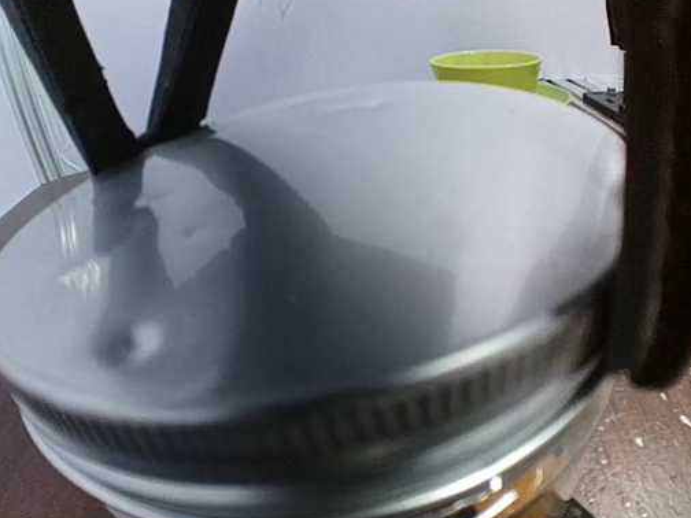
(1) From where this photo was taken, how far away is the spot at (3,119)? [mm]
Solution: That's 528 millimetres.
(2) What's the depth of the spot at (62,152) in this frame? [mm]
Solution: It's 614 millimetres away.
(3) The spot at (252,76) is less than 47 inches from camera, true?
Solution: Yep
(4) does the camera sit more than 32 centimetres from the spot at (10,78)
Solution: Yep
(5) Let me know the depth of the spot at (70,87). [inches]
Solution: Looks like 2.7 inches.
